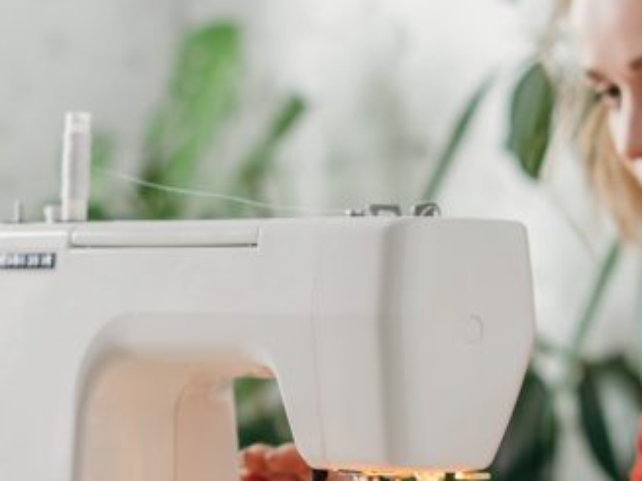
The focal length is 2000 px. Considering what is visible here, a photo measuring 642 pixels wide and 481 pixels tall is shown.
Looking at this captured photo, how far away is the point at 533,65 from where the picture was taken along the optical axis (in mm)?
2811

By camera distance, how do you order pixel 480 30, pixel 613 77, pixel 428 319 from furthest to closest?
pixel 480 30 > pixel 613 77 > pixel 428 319

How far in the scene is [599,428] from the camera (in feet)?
9.52

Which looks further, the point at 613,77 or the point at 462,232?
the point at 613,77

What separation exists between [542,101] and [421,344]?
149 cm

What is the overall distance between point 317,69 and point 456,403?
2.25 meters

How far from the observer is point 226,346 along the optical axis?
57.2 inches

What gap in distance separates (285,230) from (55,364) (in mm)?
249

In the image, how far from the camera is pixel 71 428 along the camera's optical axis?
153 cm

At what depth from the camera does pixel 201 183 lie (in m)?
3.54

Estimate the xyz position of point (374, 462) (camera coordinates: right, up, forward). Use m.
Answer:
(0.04, -0.15, 1.36)

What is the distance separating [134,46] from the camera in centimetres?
378

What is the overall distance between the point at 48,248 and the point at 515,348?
15.8 inches

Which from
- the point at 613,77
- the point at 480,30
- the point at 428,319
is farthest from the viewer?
the point at 480,30

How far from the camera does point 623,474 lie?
9.46 ft

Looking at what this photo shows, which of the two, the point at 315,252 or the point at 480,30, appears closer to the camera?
the point at 315,252

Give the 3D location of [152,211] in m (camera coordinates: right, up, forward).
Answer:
(-0.29, 0.05, 3.47)

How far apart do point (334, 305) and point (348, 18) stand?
2186 millimetres

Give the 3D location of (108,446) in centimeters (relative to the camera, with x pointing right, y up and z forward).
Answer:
(-16, -16, 154)

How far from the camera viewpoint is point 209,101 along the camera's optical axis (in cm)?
340

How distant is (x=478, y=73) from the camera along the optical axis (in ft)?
10.8

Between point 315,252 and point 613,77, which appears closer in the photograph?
point 315,252

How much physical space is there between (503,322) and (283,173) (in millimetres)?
2210
